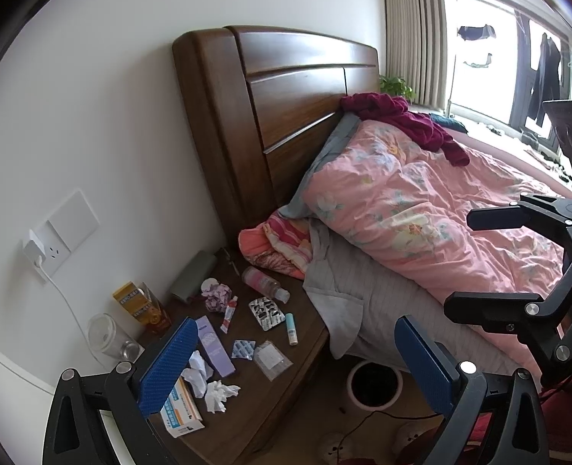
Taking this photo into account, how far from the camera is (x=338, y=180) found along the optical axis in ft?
1.829

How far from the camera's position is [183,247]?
595 mm

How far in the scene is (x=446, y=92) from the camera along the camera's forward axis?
1.550 metres

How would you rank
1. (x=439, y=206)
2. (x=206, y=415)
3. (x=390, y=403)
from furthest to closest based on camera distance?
(x=439, y=206), (x=390, y=403), (x=206, y=415)

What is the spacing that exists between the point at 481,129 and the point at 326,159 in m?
1.775

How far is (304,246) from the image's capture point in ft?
2.042

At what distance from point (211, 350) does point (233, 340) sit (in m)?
0.061

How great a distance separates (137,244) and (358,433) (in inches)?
37.03

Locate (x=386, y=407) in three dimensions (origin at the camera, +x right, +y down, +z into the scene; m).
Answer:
(0.296, 0.520, 0.509)

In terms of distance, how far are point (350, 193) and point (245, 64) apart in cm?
40.2

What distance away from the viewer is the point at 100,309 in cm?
39.7

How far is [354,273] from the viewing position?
0.557m

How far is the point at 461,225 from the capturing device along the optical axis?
2.028 feet

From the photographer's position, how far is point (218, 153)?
1.611 ft

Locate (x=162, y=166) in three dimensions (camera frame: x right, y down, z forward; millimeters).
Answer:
(-280, -151, 467)

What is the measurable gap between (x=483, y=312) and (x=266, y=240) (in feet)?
1.779

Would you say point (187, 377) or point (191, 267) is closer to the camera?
point (187, 377)

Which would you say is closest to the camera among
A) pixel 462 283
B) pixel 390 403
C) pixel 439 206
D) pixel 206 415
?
pixel 206 415

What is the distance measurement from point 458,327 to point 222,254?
668 mm

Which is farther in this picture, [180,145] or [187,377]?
[180,145]

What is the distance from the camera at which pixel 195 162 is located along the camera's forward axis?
54.2cm

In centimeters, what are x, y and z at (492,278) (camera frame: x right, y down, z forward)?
(51.2, 10.6, 40.4)
